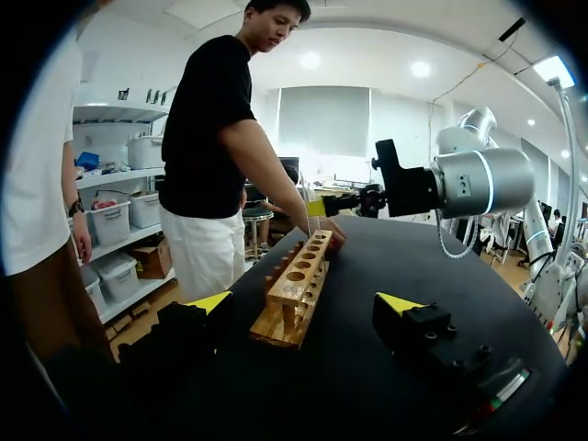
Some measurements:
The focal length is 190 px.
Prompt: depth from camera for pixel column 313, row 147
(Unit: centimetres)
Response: Looks like 278.2 centimetres.

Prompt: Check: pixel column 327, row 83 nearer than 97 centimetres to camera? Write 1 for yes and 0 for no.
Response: 0

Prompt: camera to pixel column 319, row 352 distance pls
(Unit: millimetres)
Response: The camera is 201 millimetres from pixel column 319, row 352.

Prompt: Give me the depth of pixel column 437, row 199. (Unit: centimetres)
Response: It's roughly 21.8 centimetres from the lens.

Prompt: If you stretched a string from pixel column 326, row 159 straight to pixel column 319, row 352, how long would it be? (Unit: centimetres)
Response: Approximately 281.2 centimetres.

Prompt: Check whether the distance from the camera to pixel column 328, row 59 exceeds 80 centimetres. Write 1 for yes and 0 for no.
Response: 1

